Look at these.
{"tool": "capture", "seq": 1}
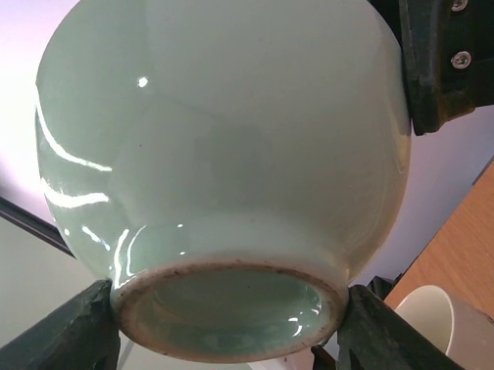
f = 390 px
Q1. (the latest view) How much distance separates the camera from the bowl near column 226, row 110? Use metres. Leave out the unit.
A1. 0.075

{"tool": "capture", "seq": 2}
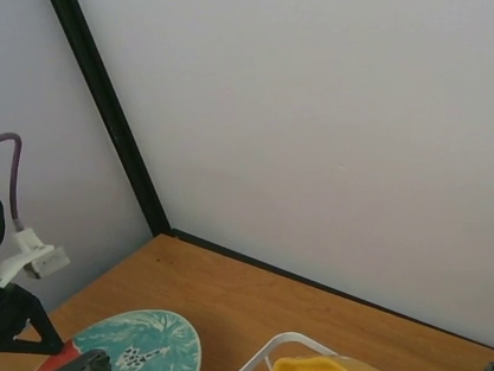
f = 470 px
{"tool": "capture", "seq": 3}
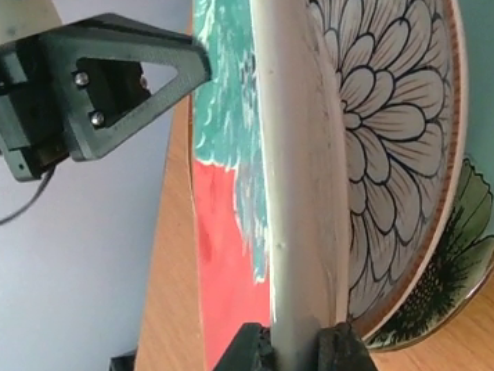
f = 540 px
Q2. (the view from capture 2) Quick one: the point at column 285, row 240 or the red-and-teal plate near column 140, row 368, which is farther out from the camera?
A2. point at column 285, row 240

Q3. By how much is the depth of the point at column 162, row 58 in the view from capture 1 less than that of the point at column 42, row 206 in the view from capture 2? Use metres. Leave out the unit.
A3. 0.709

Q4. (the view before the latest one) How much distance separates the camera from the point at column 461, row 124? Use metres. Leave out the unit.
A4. 0.389

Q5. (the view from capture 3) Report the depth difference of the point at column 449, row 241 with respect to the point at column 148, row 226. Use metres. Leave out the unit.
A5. -0.433

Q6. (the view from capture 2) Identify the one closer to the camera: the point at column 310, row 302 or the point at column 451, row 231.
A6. point at column 451, row 231

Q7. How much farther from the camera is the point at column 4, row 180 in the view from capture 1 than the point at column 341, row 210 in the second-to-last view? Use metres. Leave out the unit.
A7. 0.287

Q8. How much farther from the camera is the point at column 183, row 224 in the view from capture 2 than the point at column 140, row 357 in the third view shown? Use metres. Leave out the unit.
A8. 0.288

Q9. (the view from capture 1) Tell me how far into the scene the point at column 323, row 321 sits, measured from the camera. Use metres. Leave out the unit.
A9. 0.088

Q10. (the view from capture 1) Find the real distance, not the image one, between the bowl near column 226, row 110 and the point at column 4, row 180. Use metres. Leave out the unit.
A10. 0.939

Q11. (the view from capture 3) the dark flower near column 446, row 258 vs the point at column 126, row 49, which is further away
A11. point at column 126, row 49

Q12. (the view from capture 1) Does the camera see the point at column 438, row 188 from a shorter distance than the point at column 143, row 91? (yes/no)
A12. No

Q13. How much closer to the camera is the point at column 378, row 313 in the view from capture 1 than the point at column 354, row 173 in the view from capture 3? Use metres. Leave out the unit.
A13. 0.157

